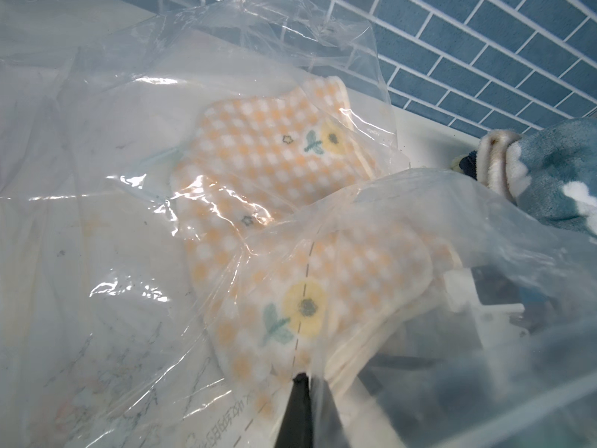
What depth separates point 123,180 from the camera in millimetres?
243

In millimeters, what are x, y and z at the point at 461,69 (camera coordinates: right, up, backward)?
(293, 259, -441)

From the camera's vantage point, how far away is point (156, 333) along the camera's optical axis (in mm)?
196

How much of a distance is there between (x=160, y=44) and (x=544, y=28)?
0.580 meters

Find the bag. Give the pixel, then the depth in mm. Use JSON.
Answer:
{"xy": [113, 136], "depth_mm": 261}

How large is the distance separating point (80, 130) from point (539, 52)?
0.674 metres

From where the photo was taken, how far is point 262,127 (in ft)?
1.037

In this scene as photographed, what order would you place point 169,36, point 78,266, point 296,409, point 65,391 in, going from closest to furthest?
1. point 296,409
2. point 65,391
3. point 78,266
4. point 169,36

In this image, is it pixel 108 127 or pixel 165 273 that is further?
pixel 108 127

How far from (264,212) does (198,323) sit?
0.112 m

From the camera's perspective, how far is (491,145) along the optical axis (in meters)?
0.319

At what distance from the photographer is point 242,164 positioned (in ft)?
0.920

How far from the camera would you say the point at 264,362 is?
0.197 metres

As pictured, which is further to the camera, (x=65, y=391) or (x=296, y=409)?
(x=65, y=391)

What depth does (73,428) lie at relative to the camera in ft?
0.530

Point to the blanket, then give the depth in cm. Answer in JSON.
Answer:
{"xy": [268, 155], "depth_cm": 29.9}

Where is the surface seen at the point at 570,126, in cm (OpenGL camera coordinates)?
(29.7, 10.0, -26.1)

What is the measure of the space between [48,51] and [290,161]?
27.6 cm

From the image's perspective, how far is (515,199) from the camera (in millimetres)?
297
